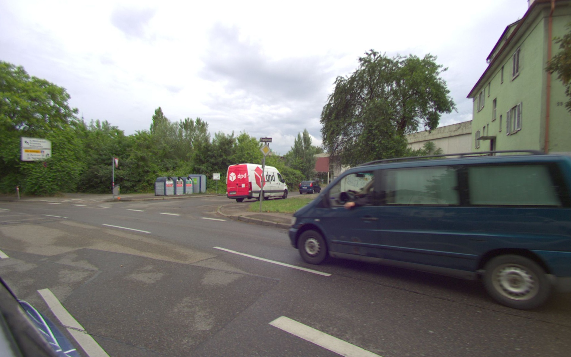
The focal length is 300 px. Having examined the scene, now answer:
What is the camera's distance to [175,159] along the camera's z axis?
40074mm

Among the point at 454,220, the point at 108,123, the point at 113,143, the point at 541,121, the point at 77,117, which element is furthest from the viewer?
the point at 108,123

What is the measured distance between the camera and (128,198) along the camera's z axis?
26.6 m

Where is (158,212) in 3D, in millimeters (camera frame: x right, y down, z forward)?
(-6212, 1718, 15080)

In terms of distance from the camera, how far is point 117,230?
913 centimetres

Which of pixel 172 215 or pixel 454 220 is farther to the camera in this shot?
pixel 172 215

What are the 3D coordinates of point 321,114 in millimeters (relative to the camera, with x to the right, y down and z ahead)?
(2075, -3136, 15080)

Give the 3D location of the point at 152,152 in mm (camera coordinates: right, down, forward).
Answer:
(-15404, -2942, 35450)

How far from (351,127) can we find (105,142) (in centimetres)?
3565

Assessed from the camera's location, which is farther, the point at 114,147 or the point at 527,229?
the point at 114,147

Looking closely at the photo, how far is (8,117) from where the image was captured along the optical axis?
27.2m

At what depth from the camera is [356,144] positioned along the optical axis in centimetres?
1351

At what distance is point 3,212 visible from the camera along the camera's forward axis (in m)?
14.8

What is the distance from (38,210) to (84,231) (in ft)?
33.5

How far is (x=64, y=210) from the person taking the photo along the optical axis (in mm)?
15802

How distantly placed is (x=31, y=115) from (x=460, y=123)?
52.4 metres

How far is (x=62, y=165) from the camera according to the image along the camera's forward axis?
24.9 m

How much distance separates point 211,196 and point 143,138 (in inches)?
534

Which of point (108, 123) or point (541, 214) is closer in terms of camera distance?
point (541, 214)

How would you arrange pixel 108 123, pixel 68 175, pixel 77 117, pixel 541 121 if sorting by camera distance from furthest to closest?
pixel 108 123
pixel 77 117
pixel 68 175
pixel 541 121

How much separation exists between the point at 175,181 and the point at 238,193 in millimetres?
10483

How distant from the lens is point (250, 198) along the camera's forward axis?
69.0 feet

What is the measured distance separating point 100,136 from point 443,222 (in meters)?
43.5
